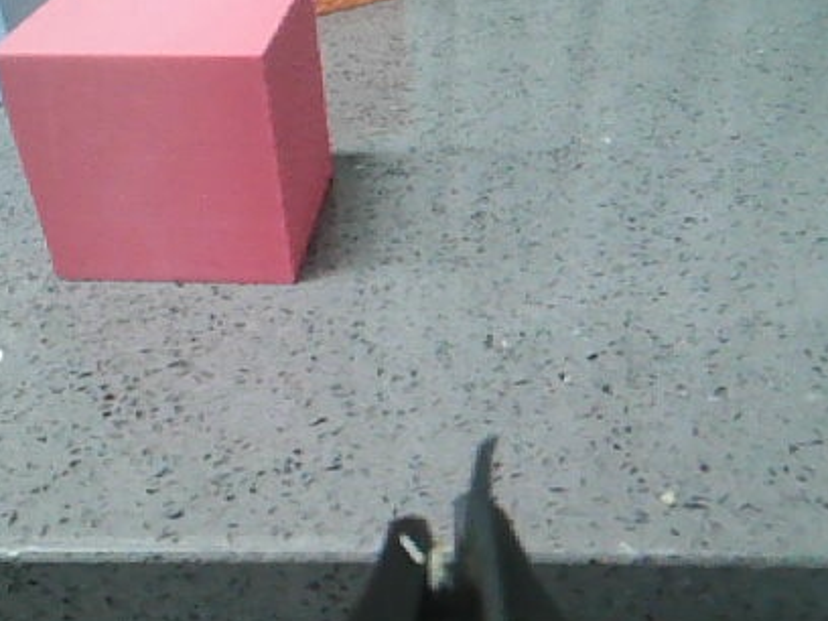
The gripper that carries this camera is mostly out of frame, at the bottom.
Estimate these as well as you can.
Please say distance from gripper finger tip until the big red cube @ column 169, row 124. roughly 14.9 cm
